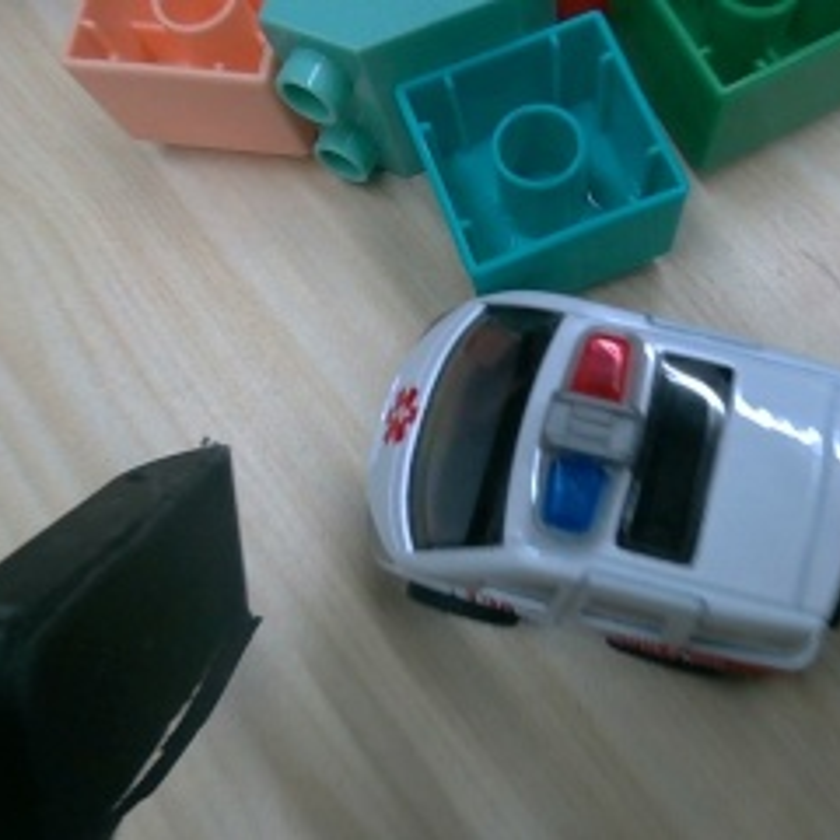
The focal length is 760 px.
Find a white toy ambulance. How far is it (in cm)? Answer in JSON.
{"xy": [617, 481], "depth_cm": 7.4}
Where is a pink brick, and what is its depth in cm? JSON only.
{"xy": [176, 61], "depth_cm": 11.3}
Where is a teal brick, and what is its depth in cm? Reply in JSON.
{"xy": [547, 159], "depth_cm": 11.0}
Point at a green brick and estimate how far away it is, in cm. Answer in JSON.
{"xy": [775, 54], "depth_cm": 10.9}
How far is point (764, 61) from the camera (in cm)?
10.8
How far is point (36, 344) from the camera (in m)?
0.125
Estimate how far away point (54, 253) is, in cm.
12.9
